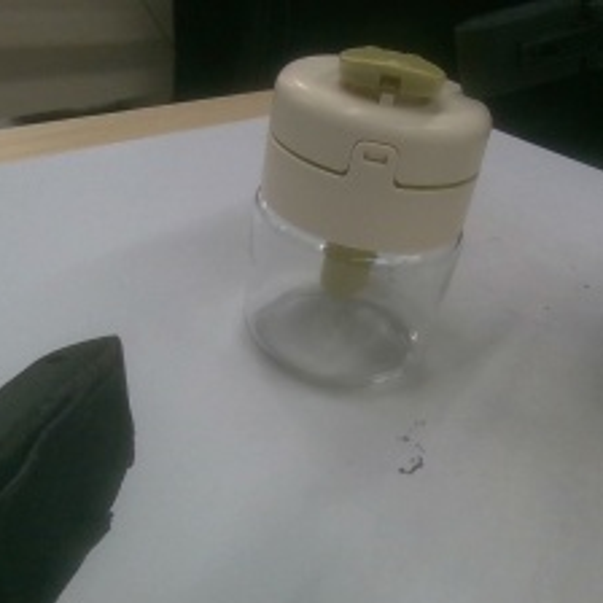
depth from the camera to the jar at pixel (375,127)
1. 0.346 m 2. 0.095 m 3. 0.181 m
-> 3.
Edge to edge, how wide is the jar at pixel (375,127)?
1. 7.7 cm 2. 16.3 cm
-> 1.
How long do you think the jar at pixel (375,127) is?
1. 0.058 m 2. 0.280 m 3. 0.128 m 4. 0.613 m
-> 3.
